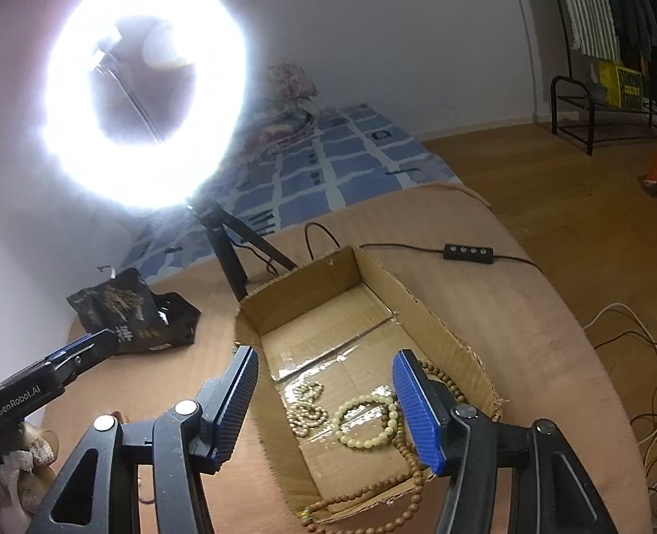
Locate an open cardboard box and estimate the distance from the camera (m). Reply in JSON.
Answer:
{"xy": [435, 324], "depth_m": 0.241}

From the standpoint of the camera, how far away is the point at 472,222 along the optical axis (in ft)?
1.352

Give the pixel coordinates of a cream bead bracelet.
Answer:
[370,420]

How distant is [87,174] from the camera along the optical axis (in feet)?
0.835

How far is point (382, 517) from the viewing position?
13.3 centimetres

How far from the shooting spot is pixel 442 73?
1257 mm

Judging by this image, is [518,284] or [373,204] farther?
[373,204]

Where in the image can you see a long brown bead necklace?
(367,527)

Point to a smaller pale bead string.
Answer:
(305, 408)

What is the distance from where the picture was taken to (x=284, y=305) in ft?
1.185

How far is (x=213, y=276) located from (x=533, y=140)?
171.3 cm

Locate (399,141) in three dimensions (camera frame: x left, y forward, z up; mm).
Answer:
(-209, 777, 367)

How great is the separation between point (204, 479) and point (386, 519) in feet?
0.695

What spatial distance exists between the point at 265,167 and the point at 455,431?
986 mm

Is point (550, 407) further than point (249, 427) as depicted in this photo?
No

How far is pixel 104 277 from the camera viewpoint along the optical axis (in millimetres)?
728

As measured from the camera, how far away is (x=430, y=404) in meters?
0.080

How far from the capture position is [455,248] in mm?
366

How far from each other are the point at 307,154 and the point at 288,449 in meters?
0.855

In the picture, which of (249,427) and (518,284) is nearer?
(249,427)

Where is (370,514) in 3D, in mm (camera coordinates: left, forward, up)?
(-29, 136, -159)
